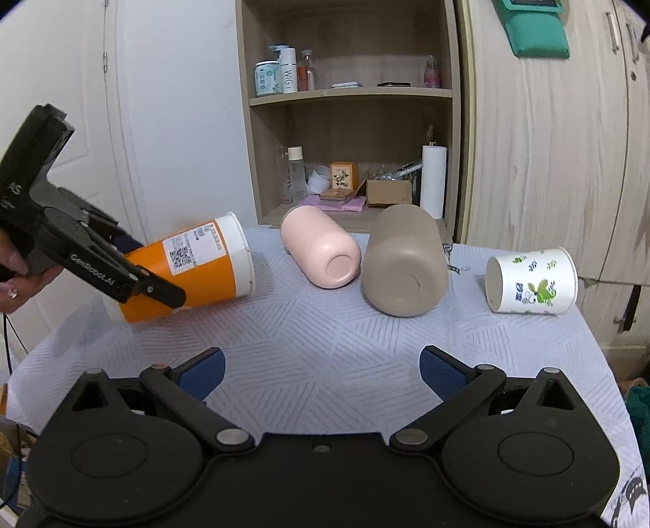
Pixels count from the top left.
Edge to edge, the taupe cup located at (x=405, y=277) spans 6.9 cm.
In camera coordinates, the taupe cup located at (x=405, y=277) has a depth of 23.2 cm.
Between the orange cup located at (x=206, y=259) and the pink cup located at (x=328, y=255), the one that comes first in depth is the orange cup.
The width across the pink cup located at (x=328, y=255) works out to 5.8 cm.
